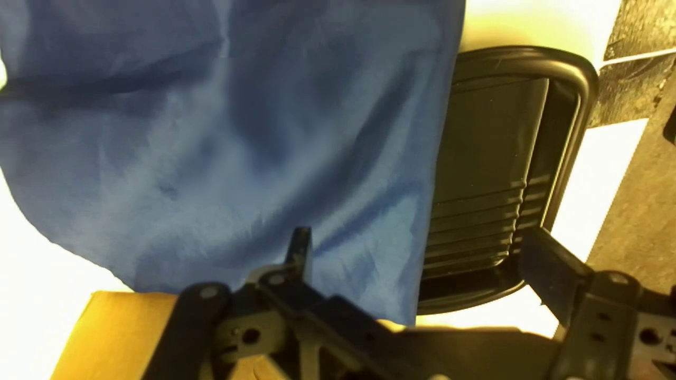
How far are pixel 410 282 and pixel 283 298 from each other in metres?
0.18

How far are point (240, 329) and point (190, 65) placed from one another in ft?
0.38

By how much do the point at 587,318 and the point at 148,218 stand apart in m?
0.22

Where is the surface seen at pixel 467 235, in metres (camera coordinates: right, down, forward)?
(0.112, 0.039, 0.341)

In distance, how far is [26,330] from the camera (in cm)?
36.8

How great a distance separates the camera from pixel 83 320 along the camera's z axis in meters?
0.31

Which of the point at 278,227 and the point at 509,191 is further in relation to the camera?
the point at 509,191

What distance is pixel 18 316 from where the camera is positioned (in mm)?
354

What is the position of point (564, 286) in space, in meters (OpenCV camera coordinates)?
(0.074, 0.032, 0.129)

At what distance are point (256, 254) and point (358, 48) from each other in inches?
5.90

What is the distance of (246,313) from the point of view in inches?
4.38

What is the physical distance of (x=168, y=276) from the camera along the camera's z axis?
29.5cm

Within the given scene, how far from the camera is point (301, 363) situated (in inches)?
3.91

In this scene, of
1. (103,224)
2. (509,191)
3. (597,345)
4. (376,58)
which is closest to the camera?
(597,345)

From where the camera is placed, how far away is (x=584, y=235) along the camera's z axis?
0.36m

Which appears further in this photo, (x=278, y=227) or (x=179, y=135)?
(x=278, y=227)

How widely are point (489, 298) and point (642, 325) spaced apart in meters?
0.28

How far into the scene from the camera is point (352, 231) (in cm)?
23.8

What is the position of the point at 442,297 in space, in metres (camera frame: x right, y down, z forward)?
(0.097, 0.102, 0.371)

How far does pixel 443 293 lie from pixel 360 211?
189 mm

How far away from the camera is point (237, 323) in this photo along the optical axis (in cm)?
11.0

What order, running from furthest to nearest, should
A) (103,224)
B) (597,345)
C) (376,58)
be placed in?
(103,224), (376,58), (597,345)

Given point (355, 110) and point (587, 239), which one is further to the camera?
point (587, 239)
